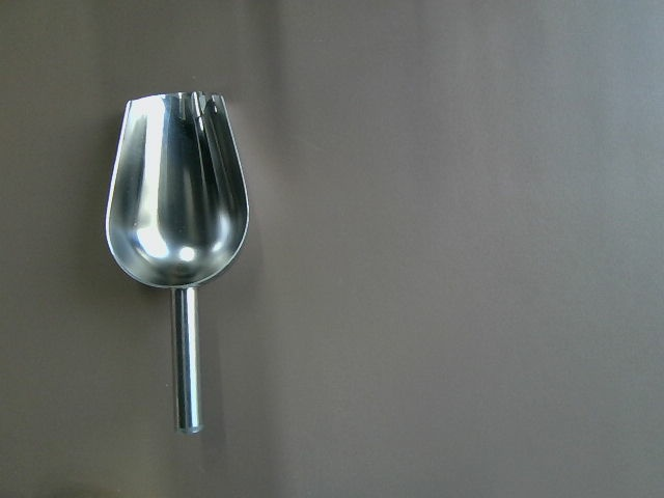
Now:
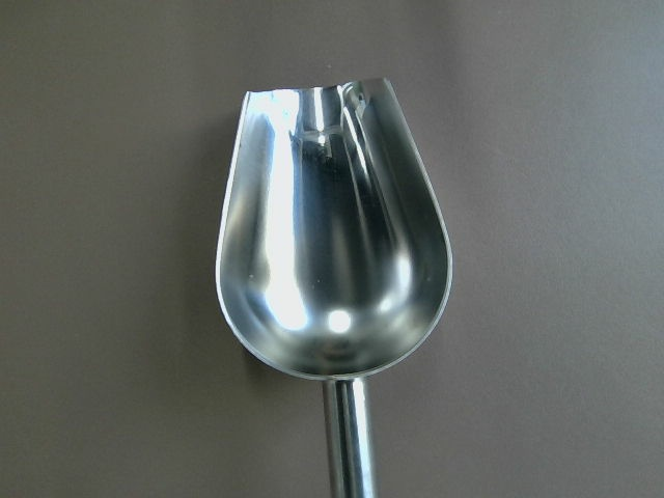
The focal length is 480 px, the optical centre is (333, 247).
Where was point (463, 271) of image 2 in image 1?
[280, 224]
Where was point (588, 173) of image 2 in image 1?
[366, 160]
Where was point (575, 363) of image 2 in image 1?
[348, 284]
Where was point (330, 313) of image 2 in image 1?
[181, 248]
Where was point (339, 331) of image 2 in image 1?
[186, 259]
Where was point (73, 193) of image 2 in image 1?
[18, 166]
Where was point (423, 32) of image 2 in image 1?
[260, 55]
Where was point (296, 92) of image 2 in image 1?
[162, 101]
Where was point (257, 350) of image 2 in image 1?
[131, 272]
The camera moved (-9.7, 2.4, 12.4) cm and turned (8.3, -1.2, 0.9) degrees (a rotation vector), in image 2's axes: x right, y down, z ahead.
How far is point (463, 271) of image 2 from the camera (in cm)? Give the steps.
Match in image 1: (280, 224)
Lens distortion: small
With the camera's turn undone = (280, 224) rotated by (-8.3, 1.2, -0.9) degrees = (290, 294)
Parallax in x = 290 − 463 = -173 px
Pixels from centre = 290 − 333 = -43 px
Depth = (focal length × move right − pixels from centre × move ahead) / parallax = (480 × (-9.7) − (-43) × 12.4) / (-173) = (-4656 − (-533.2)) / (-173) = -4122.8 / (-173) = 23.8 cm
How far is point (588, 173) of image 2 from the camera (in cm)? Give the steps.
Match in image 1: (366, 160)
Lens distortion: small
With the camera's turn undone = (366, 160) rotated by (-8.3, 1.2, -0.9) degrees = (375, 230)
Parallax in x = 375 − 588 = -213 px
Pixels from centre = 375 − 333 = 42 px
Depth = (focal length × move right − pixels from centre × move ahead) / parallax = (480 × (-9.7) − 42 × 12.4) / (-213) = (-4656 − 520.8) / (-213) = -5176.8 / (-213) = 24.3 cm
